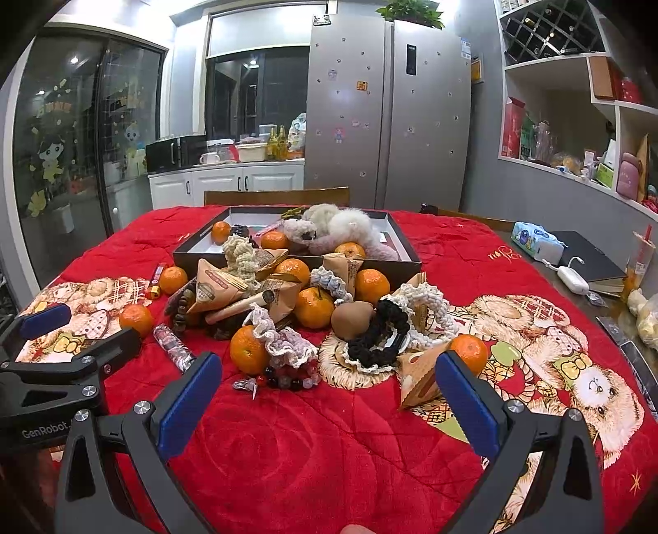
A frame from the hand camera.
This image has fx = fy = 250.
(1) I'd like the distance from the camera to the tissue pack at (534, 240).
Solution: The tissue pack at (534, 240) sits about 444mm away.
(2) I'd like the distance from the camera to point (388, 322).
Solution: Point (388, 322) sits about 226mm away.
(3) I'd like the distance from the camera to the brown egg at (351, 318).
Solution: The brown egg at (351, 318) sits about 219mm away.
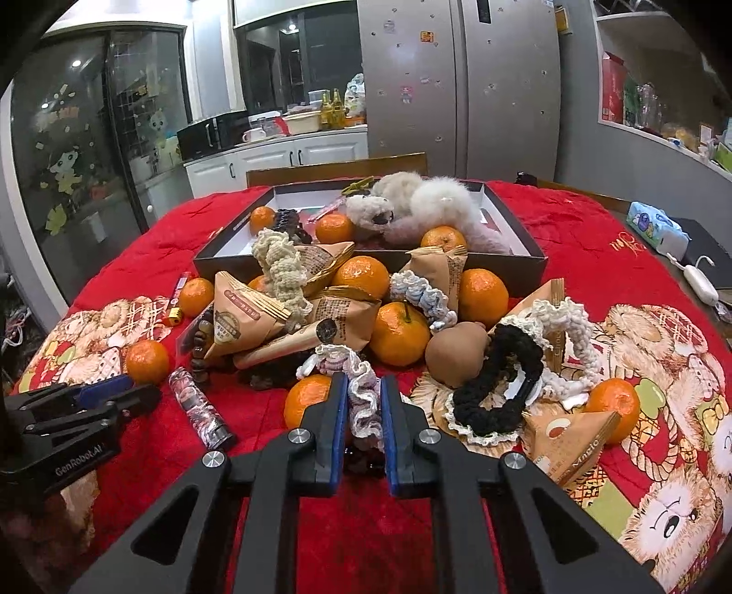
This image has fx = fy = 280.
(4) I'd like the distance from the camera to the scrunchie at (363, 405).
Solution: The scrunchie at (363, 405) sits about 110mm away.
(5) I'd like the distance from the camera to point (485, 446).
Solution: Point (485, 446) sits about 126mm away.
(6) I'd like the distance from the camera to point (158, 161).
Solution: Point (158, 161) sits about 1454mm away.
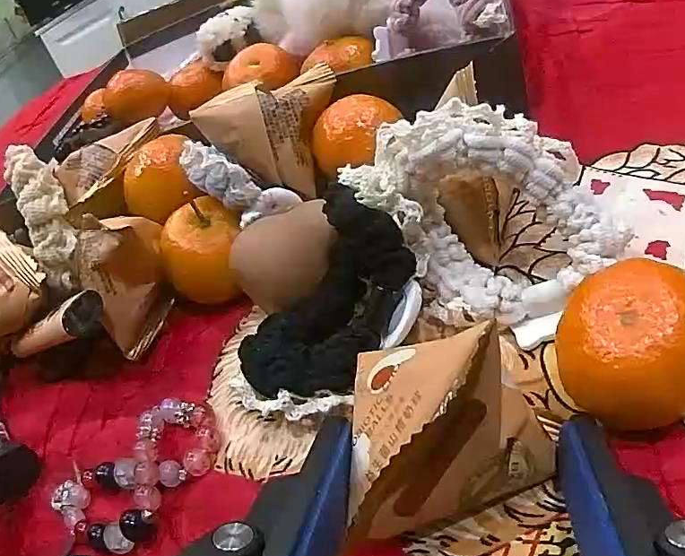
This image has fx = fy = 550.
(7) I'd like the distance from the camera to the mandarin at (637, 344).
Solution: The mandarin at (637, 344) sits about 99mm away.
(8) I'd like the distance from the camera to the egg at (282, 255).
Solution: The egg at (282, 255) sits about 166mm away.
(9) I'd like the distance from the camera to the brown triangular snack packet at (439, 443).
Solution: The brown triangular snack packet at (439, 443) sits about 98mm away.
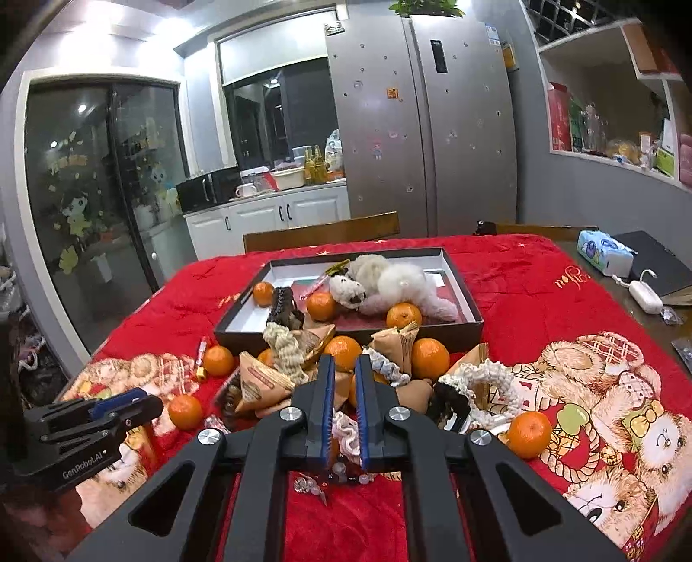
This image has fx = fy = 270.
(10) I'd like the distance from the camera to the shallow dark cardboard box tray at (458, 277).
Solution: The shallow dark cardboard box tray at (458, 277) sits about 344mm away.
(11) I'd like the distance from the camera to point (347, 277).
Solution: Point (347, 277) sits about 362mm away.
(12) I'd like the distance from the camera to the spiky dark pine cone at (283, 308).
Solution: The spiky dark pine cone at (283, 308) sits about 321mm away.
